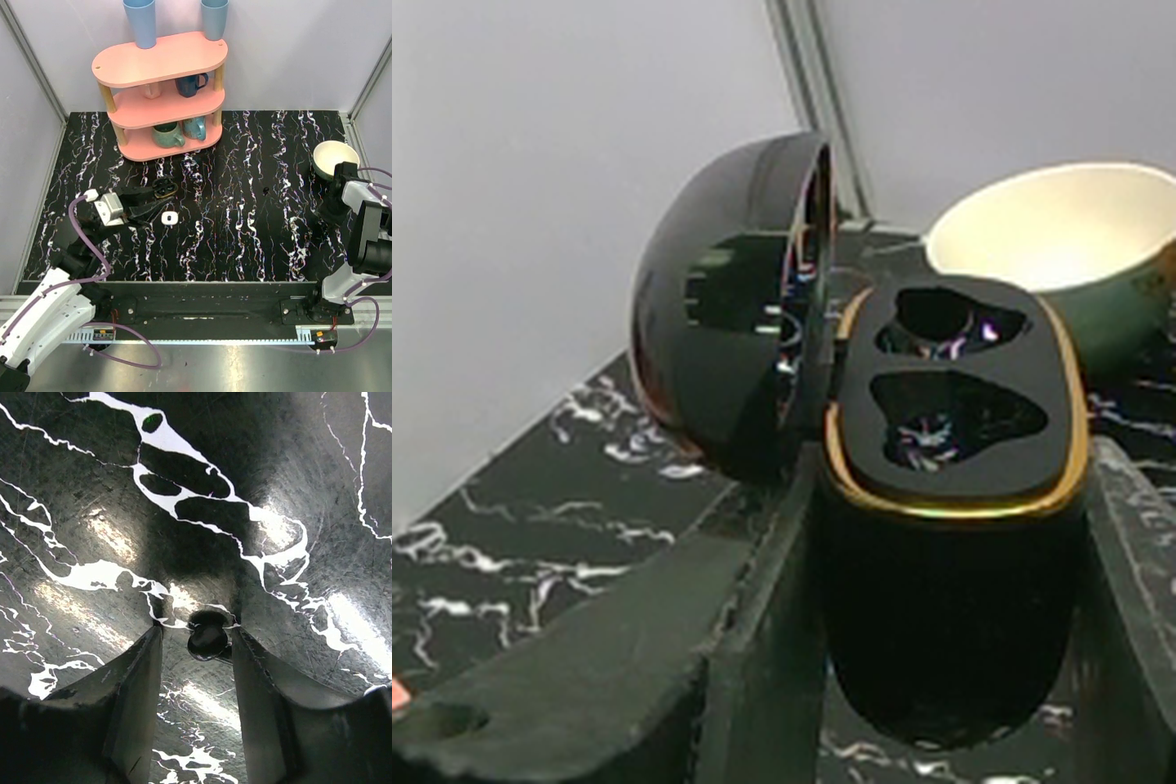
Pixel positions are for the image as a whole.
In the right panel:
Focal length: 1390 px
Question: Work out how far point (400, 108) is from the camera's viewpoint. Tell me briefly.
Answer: Approximately 31.1 in.

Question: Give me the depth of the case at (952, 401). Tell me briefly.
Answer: Roughly 5.1 in from the viewpoint.

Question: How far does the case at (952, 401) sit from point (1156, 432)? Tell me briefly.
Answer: Straight line: 24.1 in.

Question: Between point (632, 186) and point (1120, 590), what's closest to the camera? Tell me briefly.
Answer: That's point (1120, 590).

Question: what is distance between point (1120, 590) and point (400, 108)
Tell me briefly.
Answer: approx 29.5 in

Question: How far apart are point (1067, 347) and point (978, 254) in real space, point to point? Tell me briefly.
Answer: I get 27.1 in.

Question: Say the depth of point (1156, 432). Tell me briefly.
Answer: Looks like 28.1 in.

